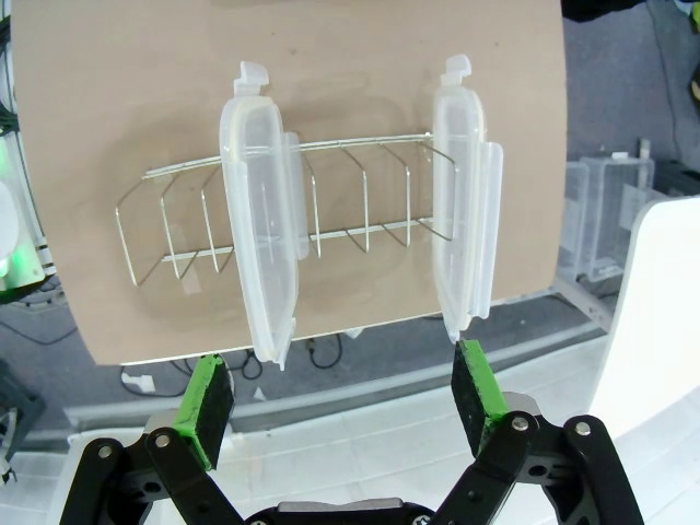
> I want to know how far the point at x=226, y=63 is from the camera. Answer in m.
0.31 m.
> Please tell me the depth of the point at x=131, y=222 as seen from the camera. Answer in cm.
35 cm.
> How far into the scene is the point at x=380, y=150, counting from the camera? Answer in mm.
376 mm.
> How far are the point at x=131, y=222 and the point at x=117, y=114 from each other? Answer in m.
0.11 m.
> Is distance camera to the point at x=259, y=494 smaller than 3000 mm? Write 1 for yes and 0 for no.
1
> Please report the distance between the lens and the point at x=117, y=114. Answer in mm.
309 mm.
